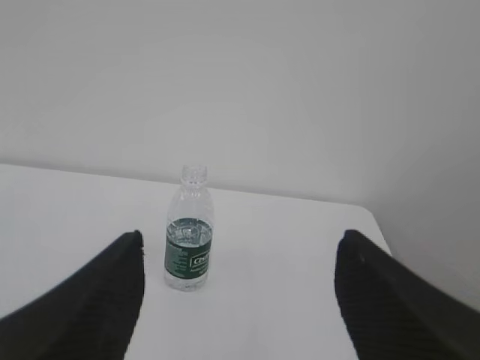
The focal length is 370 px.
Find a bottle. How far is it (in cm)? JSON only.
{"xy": [190, 210], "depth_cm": 44.6}
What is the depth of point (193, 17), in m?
0.564
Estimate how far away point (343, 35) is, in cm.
57.6
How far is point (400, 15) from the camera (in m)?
0.559
